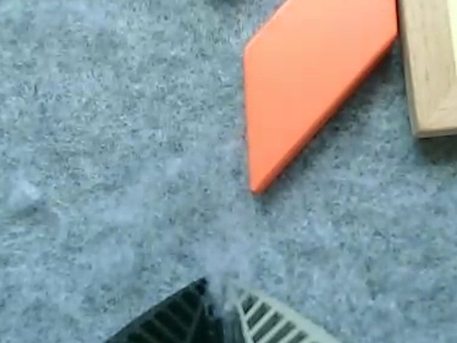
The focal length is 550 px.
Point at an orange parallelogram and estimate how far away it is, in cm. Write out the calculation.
Location: (323, 50)
Edge pixels: (275, 14), (358, 85)
Size in the image = sqrt((358 - 275)^2 + (85 - 14)^2) = 109 px
Actual size: about 2.6 cm
Distance from the camera = focal length * actual size / size in the image = 550 * 2.6 / 109 = 13.1 cm
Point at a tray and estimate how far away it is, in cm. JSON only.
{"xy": [440, 98], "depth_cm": 12.5}
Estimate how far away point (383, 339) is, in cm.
12.9
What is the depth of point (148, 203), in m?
0.140
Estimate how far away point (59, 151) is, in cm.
14.4
